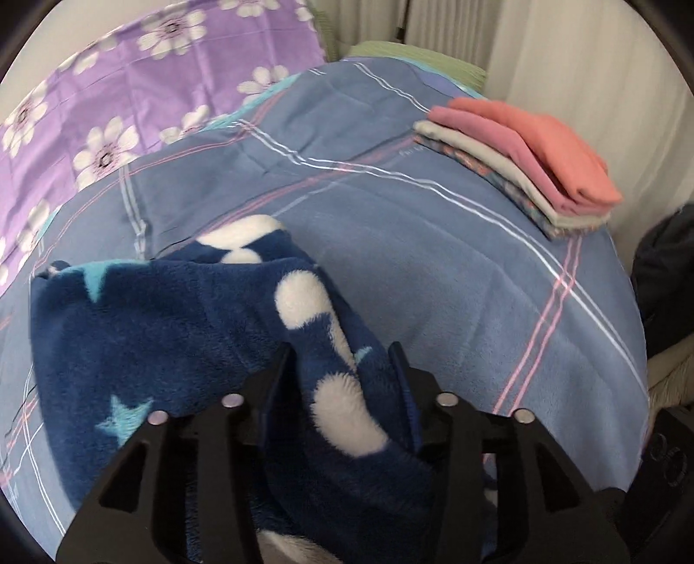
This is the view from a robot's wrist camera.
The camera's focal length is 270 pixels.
The dark blue fleece garment at (174,339) lies at roughly 114 millimeters from the camera.
The blue plaid bed cover at (434,243) lies at roughly 225 millimeters from the camera.
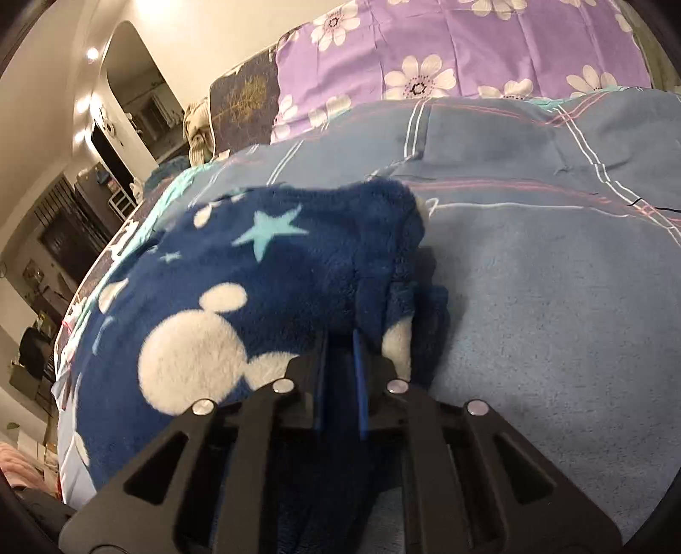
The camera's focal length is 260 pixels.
Point (542,124) lies at roughly 311 millimeters from the camera.
Point (241,222) lies at roughly 173 millimeters from the camera.
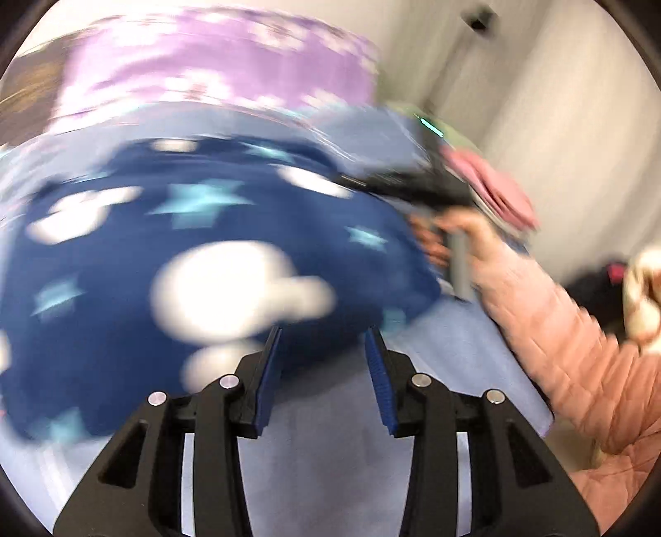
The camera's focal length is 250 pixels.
Point (252,225) lies at roughly 174 millimeters from the camera.
The navy fleece garment at (207,248) lies at roughly 150 millimeters from the camera.
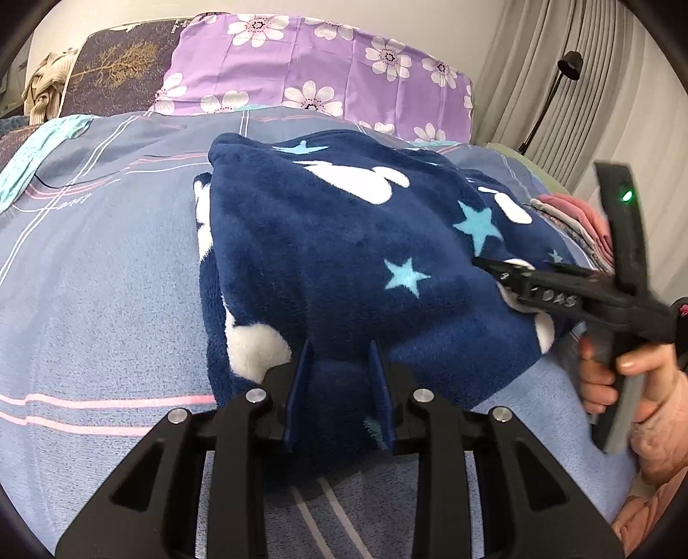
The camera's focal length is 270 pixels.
Point (539,303) lies at roughly 130 millimeters from the camera.
The purple flowered pillow at (318,72) lies at roughly 789 millimeters from the camera.
